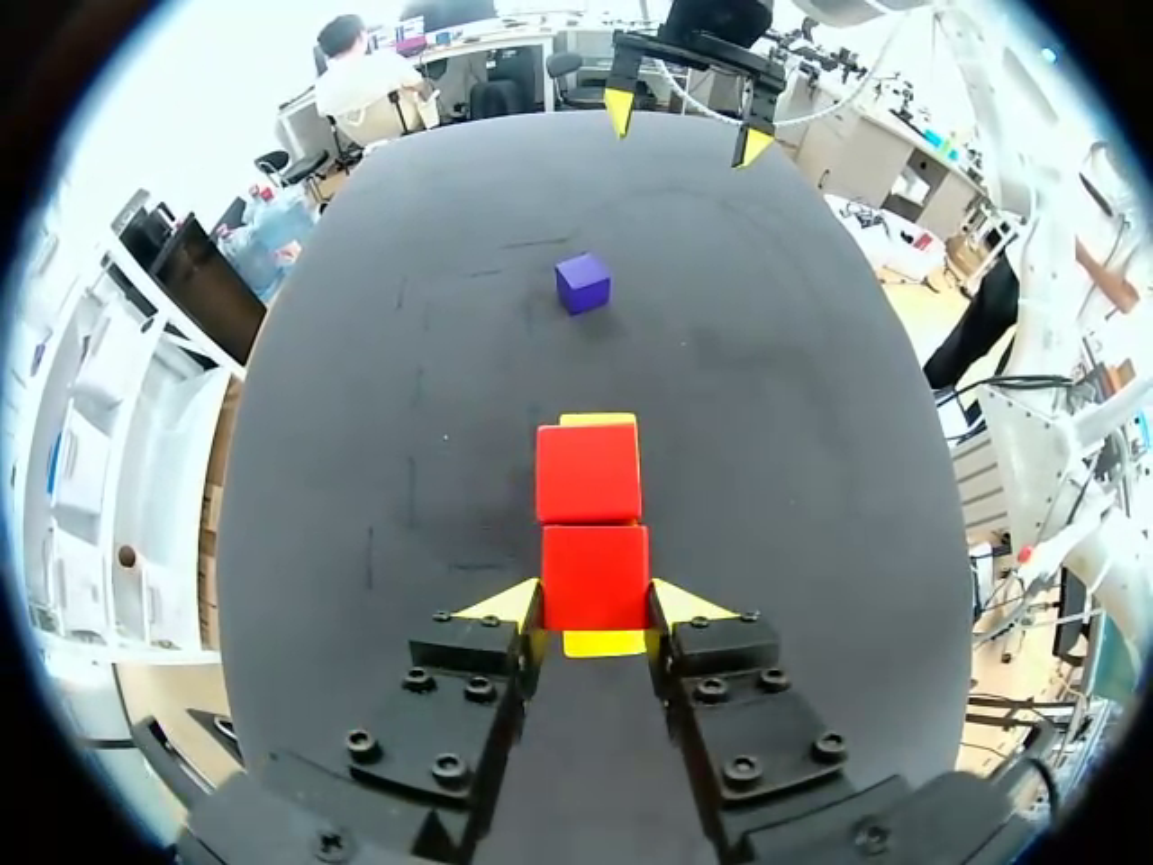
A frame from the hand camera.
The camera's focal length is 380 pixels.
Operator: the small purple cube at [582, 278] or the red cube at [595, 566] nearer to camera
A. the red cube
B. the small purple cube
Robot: A.
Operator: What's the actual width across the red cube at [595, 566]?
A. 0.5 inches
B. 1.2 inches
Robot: B.
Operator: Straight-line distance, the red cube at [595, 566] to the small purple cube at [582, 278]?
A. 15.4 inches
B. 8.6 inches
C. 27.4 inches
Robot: B.
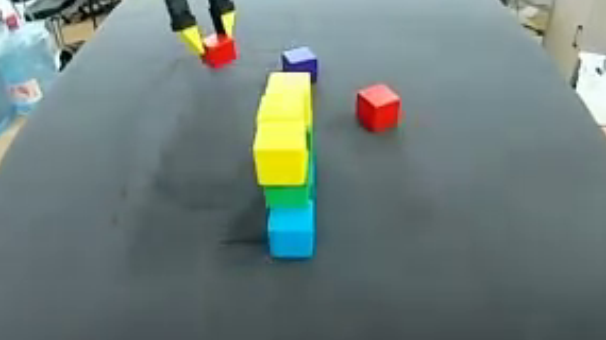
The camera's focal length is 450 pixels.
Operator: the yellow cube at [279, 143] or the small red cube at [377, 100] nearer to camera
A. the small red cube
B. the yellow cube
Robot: B.
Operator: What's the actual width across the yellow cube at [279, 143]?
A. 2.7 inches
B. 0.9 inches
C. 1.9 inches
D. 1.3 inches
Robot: D.
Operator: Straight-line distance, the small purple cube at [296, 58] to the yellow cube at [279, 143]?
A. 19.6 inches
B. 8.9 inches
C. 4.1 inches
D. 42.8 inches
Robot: B.
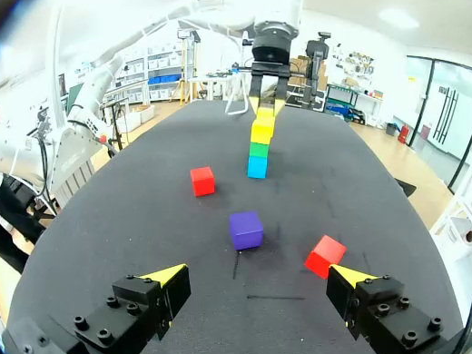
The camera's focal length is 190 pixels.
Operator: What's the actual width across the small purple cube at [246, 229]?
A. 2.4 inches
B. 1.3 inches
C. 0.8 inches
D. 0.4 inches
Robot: B.
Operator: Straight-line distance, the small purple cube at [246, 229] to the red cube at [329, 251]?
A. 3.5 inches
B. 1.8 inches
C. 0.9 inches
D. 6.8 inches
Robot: A.
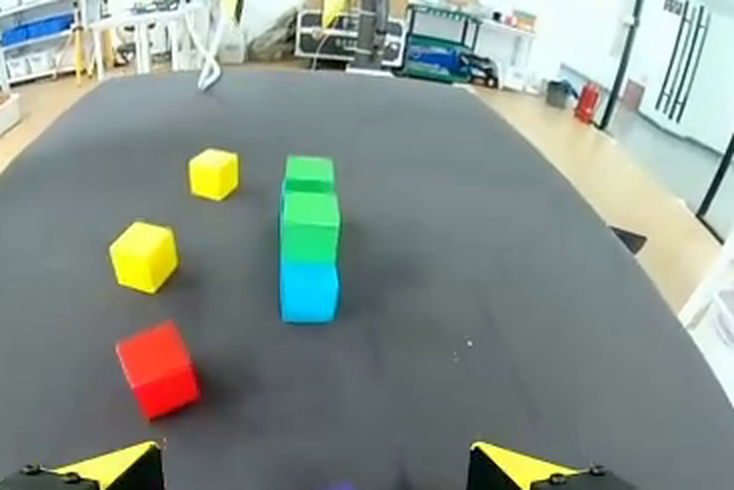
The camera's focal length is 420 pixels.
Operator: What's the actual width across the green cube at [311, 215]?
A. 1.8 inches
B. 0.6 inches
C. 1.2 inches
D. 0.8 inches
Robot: C.
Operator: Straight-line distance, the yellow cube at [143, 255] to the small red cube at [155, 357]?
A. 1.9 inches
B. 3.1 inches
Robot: B.
